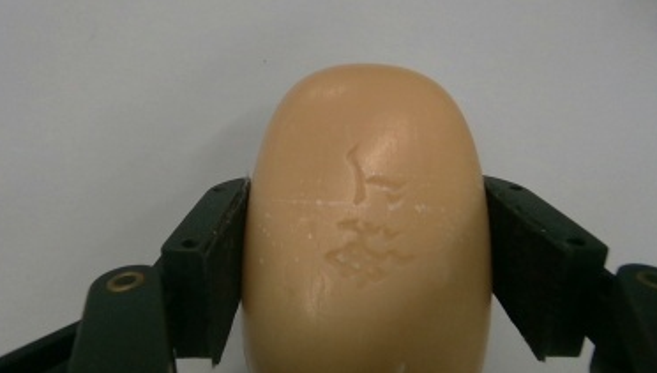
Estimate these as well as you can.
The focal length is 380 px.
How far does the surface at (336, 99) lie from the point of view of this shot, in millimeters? 90 mm
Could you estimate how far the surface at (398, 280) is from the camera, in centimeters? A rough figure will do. 7 cm
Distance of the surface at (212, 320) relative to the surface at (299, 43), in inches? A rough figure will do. 5 in
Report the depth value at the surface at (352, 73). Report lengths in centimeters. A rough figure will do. 10 cm
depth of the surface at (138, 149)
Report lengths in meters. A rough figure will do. 0.15 m
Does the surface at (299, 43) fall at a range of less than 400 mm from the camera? Yes
